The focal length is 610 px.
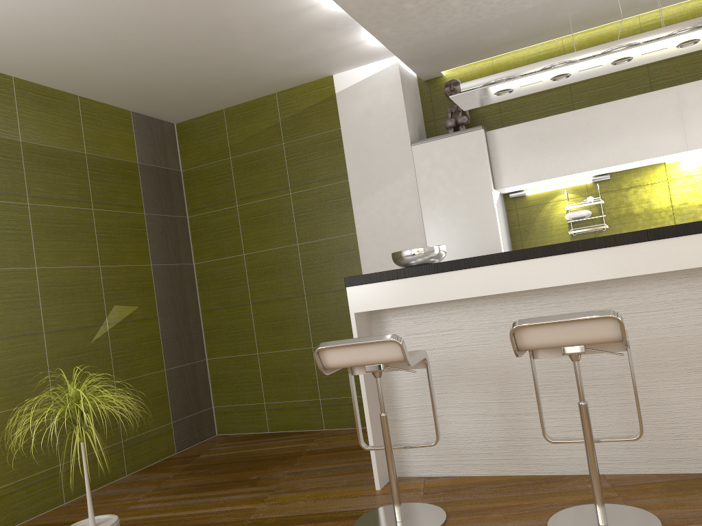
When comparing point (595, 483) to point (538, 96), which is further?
point (538, 96)

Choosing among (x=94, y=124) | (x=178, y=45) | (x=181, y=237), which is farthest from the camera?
(x=181, y=237)

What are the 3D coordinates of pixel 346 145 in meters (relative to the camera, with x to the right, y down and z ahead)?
(-0.03, -0.91, 4.72)

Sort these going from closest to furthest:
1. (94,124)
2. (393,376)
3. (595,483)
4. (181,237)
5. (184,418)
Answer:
1. (595,483)
2. (393,376)
3. (94,124)
4. (184,418)
5. (181,237)

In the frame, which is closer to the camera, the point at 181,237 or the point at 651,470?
the point at 651,470

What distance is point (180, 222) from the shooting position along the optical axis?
17.2 feet

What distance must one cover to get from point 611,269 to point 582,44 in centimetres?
243

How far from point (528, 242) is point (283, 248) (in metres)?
1.93

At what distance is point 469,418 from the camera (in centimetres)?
320

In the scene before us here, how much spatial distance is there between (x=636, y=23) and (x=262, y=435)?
165 inches

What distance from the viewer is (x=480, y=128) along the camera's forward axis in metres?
4.29

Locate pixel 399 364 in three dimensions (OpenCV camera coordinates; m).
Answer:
(0.23, 0.48, 2.89)

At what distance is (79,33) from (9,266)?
146cm

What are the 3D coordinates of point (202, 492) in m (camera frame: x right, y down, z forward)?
(-0.89, 1.37, 3.63)

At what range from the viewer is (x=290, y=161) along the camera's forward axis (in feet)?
16.1

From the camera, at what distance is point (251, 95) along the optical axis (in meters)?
4.94

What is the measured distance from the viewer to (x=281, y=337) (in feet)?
16.3

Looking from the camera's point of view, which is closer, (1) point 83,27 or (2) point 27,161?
(1) point 83,27

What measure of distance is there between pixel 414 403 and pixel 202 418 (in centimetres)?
245

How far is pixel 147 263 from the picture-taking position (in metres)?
4.80

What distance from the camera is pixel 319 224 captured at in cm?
482

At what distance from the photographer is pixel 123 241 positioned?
4600 millimetres

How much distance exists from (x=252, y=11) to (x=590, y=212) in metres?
2.66
